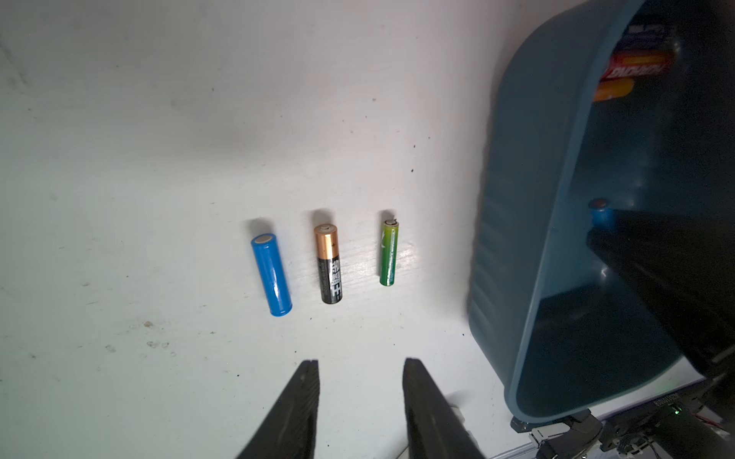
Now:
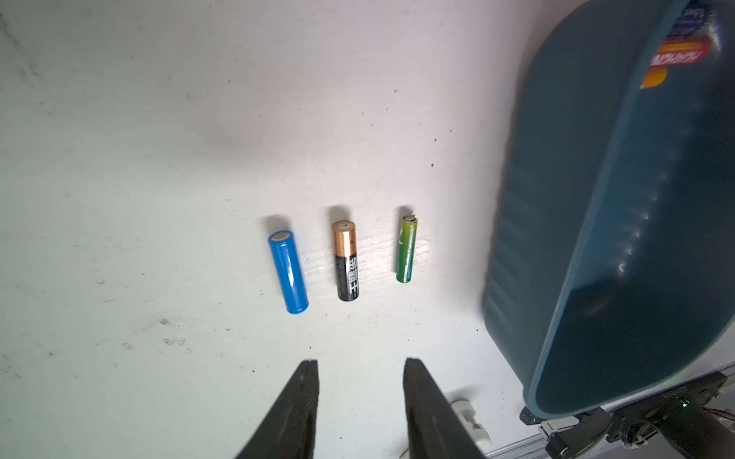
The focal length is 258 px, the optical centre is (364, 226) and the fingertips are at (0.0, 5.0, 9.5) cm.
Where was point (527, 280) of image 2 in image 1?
[504, 281]
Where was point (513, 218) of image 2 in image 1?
[490, 221]
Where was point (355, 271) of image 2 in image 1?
[337, 274]
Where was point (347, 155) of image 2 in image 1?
[329, 161]
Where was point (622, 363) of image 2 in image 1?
[605, 367]
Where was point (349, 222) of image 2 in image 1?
[331, 225]
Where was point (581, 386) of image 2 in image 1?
[563, 389]
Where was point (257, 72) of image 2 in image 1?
[242, 81]
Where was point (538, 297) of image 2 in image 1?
[514, 297]
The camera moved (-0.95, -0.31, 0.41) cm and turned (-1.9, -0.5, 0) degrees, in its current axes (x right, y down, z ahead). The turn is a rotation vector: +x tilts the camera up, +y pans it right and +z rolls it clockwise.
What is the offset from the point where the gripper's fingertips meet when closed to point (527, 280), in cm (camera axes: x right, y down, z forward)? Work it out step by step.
In image 1: (504, 281)
Lens distortion: small
Corrected for the turn = (504, 281) rotated by (1.9, 0.5, 0) degrees = (506, 272)
Shift in x = 506 − 527 = -21 px
Pixels from centre = 506 − 364 = 142 px
Depth = (focal length × move right − pixels from centre × move ahead) ÷ shift = (258 × (-0.95) − 142 × 0.41) ÷ (-21) = (-245.1 − 58.22) ÷ (-21) = -303.32 ÷ (-21) = 14.4 cm
Right of the camera ≈ 9.1 cm
Down from the camera ≈ 2.8 cm
Offset = (right, down, depth) − fingertips = (9.1, 2.8, 14.4) − (0.0, 5.0, 9.5) = (9.1, -2.2, 4.9) cm
If I closed now, would that point be between the fingertips? no
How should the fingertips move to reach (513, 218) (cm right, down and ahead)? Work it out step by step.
In image 1: (490, 221)
Lens distortion: small
Corrected for the turn = (490, 221) rotated by (1.9, 0.5, 0) degrees = (493, 212)
Shift in x = 493 − 513 = -20 px
Pixels from centre = 493 − 364 = 129 px
Depth = (focal length × move right − pixels from centre × move ahead) ÷ shift = (258 × (-0.95) − 129 × 0.41) ÷ (-20) = (-245.1 − 52.89) ÷ (-20) = -297.99 ÷ (-20) = 14.9 cm
Right of the camera = (x − centre x) × depth ÷ focal length = (513 − 364) × 14.9 ÷ 258 = 8.6 cm
Down from the camera = (y − centre y) × depth ÷ focal length = (218 − 226) × 14.9 ÷ 258 = -0.5 cm
Offset = (right, down, depth) − fingertips = (8.6, -0.5, 14.9) − (0.0, 5.0, 9.5) = (8.6, -5.5, 5.4) cm
If I closed now, would that point be between the fingertips? no
